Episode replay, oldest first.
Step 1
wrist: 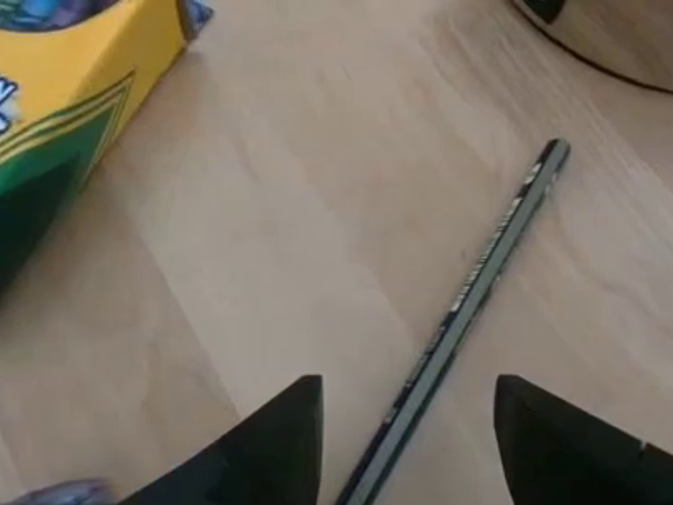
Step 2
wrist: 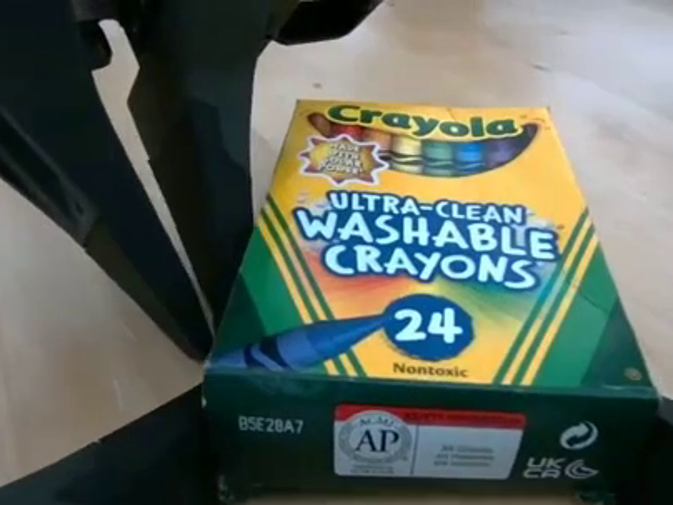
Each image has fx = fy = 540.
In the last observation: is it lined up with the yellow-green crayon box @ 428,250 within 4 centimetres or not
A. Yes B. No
A
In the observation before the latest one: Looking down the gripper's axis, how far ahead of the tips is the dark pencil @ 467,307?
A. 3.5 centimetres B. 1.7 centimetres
A
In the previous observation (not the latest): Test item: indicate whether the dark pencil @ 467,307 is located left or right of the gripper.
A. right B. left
A
